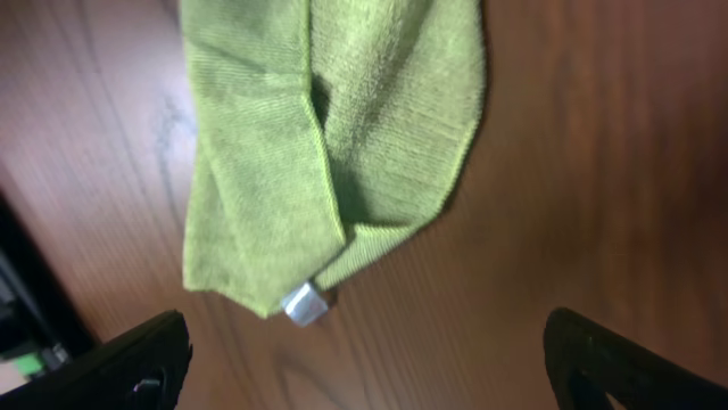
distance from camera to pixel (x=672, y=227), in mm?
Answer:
roughly 211 millimeters
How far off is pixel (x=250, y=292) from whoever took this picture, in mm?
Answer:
roughly 268 millimeters
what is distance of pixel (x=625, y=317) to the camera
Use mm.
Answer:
roughly 232 millimeters
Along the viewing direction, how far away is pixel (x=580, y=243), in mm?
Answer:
roughly 222 millimeters
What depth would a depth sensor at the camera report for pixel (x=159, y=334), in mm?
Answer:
roughly 83 millimeters
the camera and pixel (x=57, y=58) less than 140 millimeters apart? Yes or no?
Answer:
no
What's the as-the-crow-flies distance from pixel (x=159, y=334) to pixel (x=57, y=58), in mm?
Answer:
roughly 249 millimeters
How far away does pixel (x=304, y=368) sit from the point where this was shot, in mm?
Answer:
roughly 283 millimeters
